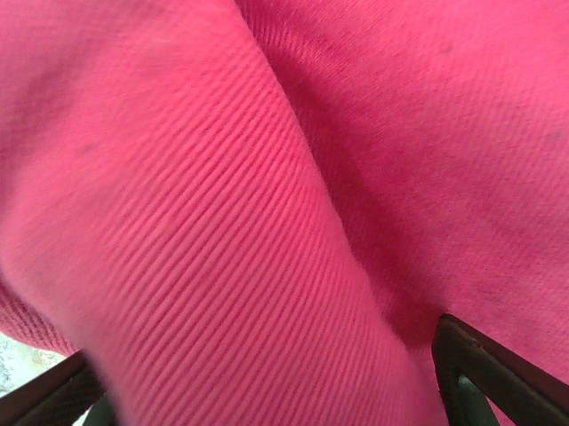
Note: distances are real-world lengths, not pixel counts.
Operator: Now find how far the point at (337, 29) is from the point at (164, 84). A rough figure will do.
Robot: 4 cm
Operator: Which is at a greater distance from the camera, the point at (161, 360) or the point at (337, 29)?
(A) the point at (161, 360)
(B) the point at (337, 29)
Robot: (B) the point at (337, 29)
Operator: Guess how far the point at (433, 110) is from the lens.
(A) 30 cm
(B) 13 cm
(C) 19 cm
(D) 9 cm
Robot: (D) 9 cm
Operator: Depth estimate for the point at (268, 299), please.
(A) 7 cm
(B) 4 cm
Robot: (A) 7 cm
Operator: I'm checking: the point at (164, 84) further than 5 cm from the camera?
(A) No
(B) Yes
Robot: (B) Yes
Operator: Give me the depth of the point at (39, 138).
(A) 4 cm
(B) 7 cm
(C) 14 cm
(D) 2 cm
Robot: (B) 7 cm
